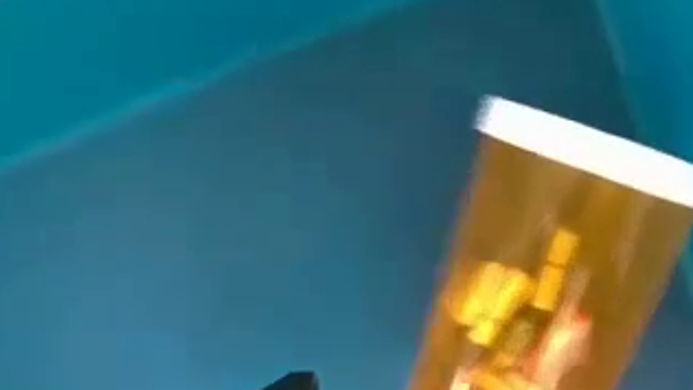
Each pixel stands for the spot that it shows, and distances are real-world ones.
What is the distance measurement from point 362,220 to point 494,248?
0.048 m

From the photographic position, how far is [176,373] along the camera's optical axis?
17.9 centimetres

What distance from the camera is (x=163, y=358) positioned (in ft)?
0.588

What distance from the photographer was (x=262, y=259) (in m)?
0.174

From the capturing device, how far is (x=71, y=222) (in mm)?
181

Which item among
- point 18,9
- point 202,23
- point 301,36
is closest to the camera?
point 18,9

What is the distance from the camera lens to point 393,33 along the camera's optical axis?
166mm

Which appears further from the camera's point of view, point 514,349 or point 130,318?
point 130,318

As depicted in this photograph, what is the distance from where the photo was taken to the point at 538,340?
124mm

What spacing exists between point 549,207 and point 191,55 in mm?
84

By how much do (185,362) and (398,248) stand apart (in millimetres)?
60

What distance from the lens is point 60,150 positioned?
180 millimetres

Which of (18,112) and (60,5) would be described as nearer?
(60,5)

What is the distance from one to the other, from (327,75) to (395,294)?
5.3 centimetres

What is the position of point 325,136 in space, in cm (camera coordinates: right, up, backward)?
(-0.4, 1.3, -17.0)

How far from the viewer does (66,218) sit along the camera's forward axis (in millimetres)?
181

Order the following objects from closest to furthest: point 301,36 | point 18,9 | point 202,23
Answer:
1. point 18,9
2. point 202,23
3. point 301,36

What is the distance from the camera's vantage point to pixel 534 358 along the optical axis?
4.90 inches

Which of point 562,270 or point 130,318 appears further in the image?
point 130,318

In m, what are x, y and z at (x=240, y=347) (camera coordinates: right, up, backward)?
(-0.026, -0.038, -0.176)

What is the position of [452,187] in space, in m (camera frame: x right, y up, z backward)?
(0.025, 0.002, -0.166)

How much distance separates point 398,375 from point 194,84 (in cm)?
8.4

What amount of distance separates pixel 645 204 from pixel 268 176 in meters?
0.088
